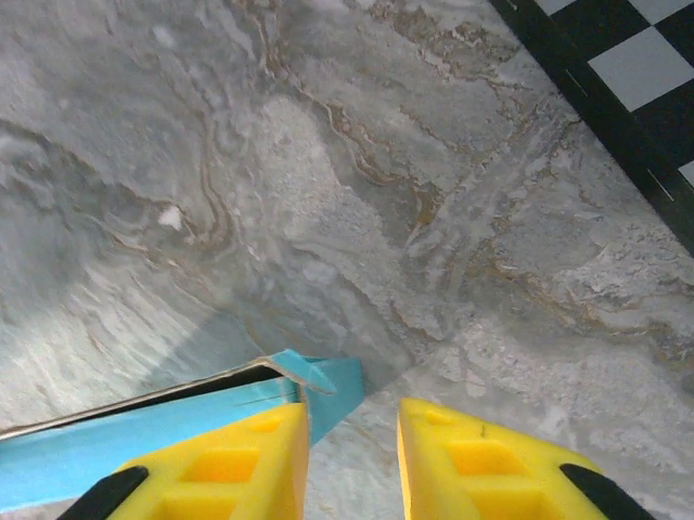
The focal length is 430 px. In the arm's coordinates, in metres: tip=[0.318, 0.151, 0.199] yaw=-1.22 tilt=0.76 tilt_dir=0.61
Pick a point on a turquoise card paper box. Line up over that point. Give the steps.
Turquoise card paper box: at (54, 459)
Going straight down, the gripper lands at: (421, 397)
Error right in the image: about -0.129 m
Error up in the image: about -0.018 m
Image right, in the arm's axes = (cos(yaw), sin(yaw)) = (cos(-1.22), sin(-1.22)) = (0.344, -0.939)
Image up, in the arm's axes = (-sin(yaw), cos(yaw)) = (0.939, 0.344)
Move = error right * image right + error up * image up = -0.129 * (0.344, -0.939) + (-0.018) * (0.939, 0.344) = (-0.061, 0.115) m
Goal = tip + move = (0.318, 0.151) + (-0.061, 0.115) = (0.257, 0.266) m
Distance to move = sqrt((-0.061)^2 + 0.115^2) = 0.130 m
Lined up to begin with (within 0.02 m)? 0.130 >= 0.02, so no
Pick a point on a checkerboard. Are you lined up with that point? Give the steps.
Checkerboard: at (618, 56)
Going straight down, the gripper lands at: (421, 397)
Error right in the image: about 0.129 m
Error up in the image: about 0.186 m
Image right, in the arm's axes = (cos(yaw), sin(yaw)) = (cos(-1.22), sin(-1.22)) = (0.344, -0.939)
Image up, in the arm's axes = (-sin(yaw), cos(yaw)) = (0.939, 0.344)
Move = error right * image right + error up * image up = 0.129 * (0.344, -0.939) + 0.186 * (0.939, 0.344) = (0.219, -0.057) m
Goal = tip + move = (0.318, 0.151) + (0.219, -0.057) = (0.537, 0.094) m
Distance to move = sqrt(0.219^2 + (-0.057)^2) = 0.226 m
Lined up (within 0.02 m)? 0.226 >= 0.02, so no
